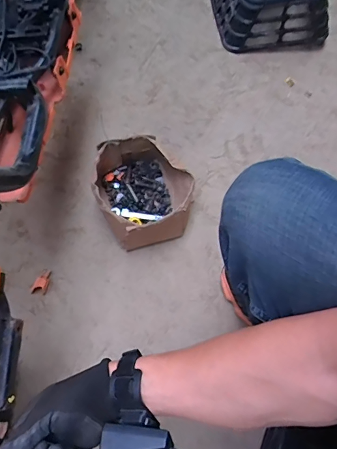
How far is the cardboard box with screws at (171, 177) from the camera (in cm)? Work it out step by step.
Edges: (142, 134), (142, 247)
True span ~ 22.5 cm
Span in the image = 247 - 134 = 113 px
Focal length ~ 390 px
Distance from the camera = focal length * true span / span in the image = 390 * 22.5 / 113 = 77.7 cm
